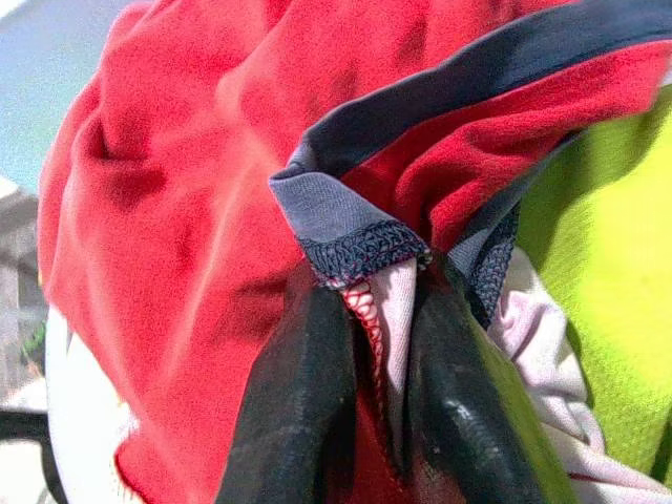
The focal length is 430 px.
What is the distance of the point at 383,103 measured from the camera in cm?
9.2

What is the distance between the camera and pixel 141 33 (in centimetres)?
12.4

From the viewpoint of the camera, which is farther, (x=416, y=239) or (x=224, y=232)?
(x=224, y=232)

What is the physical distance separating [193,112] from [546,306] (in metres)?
0.109

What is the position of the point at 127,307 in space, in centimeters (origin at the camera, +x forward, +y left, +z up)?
(10.6, 5.3, -1.4)

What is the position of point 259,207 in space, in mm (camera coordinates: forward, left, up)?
(102, 19, 11)

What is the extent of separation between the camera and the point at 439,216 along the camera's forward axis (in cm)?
9.8

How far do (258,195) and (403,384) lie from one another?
58 millimetres

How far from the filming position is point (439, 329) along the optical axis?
66 millimetres

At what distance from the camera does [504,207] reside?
3.96 inches

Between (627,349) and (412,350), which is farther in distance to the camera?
(627,349)

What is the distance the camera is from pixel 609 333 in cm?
10.5

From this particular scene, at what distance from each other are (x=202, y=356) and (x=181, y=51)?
0.087 metres

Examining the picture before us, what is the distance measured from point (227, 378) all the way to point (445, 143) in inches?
2.84

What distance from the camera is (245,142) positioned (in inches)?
4.39

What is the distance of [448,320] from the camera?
0.221 feet

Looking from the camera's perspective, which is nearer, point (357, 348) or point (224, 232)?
point (357, 348)

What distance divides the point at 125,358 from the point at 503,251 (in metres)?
0.095

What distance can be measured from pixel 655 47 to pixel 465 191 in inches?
2.01

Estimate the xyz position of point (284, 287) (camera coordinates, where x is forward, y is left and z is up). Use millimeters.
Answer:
(99, 13, -8)

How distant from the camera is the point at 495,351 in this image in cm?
6.7
